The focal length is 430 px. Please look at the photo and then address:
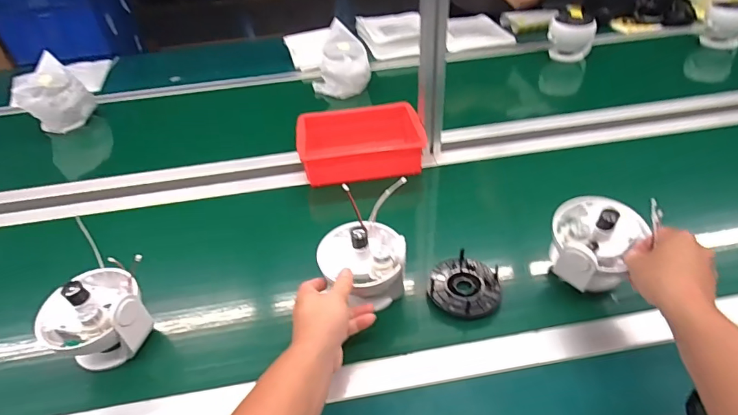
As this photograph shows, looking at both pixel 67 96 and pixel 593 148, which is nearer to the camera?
pixel 67 96

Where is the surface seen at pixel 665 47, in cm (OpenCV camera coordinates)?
(88.3, -47.9, 127.0)

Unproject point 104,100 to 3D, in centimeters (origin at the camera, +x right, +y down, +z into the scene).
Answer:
(-71.1, -28.7, 114.6)

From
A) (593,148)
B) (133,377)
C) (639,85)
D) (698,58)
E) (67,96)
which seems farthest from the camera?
(593,148)

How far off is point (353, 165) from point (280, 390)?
0.506 meters

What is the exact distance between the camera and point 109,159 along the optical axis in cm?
120.1

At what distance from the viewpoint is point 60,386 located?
587mm

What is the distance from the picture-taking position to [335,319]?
47.0 cm

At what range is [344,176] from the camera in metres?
0.828

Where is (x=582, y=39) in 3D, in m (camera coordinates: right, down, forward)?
(0.586, -0.462, 1.168)

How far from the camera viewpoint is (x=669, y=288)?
0.432m

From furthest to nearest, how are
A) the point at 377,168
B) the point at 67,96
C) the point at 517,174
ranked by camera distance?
the point at 517,174 → the point at 67,96 → the point at 377,168

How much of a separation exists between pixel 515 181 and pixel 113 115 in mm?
1483

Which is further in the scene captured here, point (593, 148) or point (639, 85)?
point (593, 148)

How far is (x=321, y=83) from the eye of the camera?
1.143m

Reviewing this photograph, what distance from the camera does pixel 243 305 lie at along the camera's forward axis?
2.057 feet

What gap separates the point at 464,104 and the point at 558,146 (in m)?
0.406

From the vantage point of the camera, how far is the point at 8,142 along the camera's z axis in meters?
1.334

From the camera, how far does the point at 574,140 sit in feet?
5.359

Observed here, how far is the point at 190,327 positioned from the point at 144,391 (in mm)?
106

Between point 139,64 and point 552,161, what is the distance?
1.560 m

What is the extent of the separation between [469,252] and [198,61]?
4.472 feet

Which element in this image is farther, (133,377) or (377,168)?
(377,168)
